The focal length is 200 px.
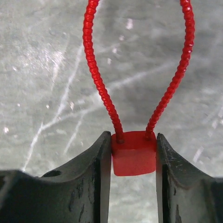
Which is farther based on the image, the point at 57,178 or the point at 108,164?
the point at 108,164

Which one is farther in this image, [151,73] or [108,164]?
[151,73]

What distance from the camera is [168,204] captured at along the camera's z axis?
0.263ft

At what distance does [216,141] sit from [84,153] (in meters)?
0.16

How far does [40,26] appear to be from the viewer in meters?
0.14

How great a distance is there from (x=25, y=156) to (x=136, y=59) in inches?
5.96

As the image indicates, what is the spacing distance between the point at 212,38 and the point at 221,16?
1.5cm

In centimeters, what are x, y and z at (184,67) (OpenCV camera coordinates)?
(4.2, -2.6, 11.1)

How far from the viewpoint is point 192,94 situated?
0.17 m

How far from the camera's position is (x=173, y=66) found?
153 millimetres

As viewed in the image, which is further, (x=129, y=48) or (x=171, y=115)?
(x=171, y=115)

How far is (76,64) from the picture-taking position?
0.16 m

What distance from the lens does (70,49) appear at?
0.15 meters

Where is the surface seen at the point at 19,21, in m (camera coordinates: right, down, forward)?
(-0.059, -0.059, 0.142)

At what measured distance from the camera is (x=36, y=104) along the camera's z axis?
0.18 m

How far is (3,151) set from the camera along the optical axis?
21.6 centimetres

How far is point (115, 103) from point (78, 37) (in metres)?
0.06
